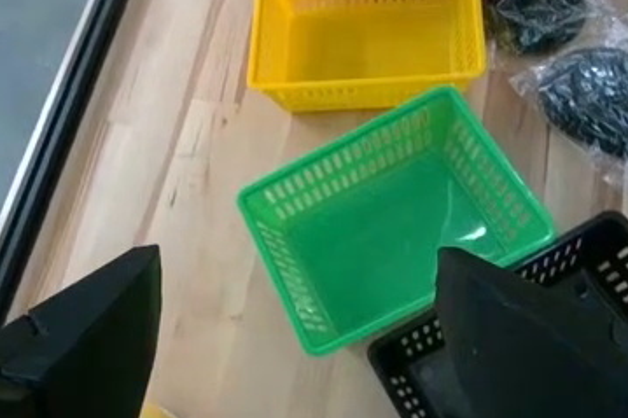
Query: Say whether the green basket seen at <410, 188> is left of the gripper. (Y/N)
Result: N
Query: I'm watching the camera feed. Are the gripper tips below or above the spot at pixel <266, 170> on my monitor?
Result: In the image, the gripper tips are below the spot at pixel <266, 170>.
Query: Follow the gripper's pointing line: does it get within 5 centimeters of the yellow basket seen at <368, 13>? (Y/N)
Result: N
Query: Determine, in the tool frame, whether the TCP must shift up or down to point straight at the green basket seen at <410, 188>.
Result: Move down.
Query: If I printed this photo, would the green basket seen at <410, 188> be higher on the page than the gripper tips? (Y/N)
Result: Y.
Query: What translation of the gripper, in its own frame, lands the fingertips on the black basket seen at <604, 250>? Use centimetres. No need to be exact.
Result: The gripper should go 19 centimeters right, 9 centimeters down and 19 centimeters forward.
